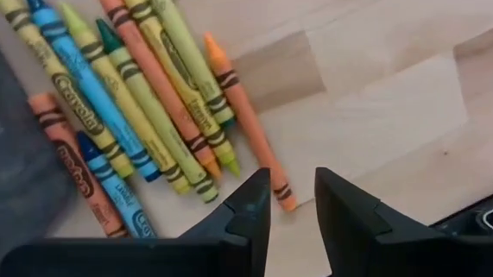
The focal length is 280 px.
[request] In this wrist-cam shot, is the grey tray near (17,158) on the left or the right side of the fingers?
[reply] Left
